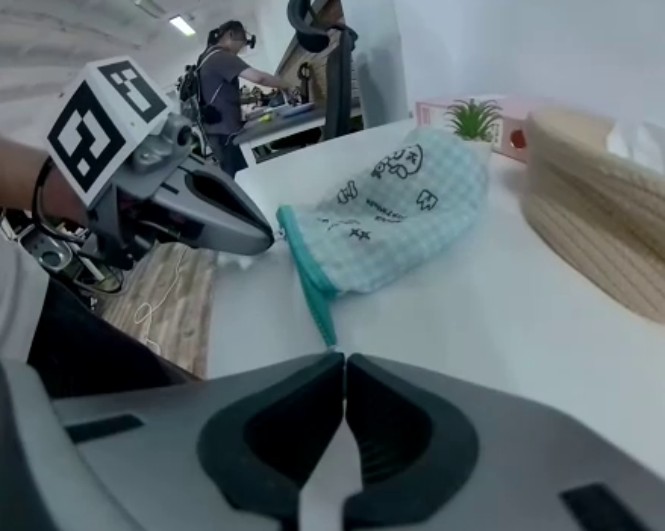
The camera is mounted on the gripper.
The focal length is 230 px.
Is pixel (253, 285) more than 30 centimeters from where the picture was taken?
no
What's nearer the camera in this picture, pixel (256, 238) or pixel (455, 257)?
pixel (455, 257)
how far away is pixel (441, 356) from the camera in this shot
approximately 11.5 centimeters
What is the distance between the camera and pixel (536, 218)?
approximately 14.5 centimeters
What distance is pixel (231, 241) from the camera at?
approximately 18.2 centimeters
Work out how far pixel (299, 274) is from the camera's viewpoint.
approximately 17.3 centimeters
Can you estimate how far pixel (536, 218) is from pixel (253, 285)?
approximately 24.8 centimeters
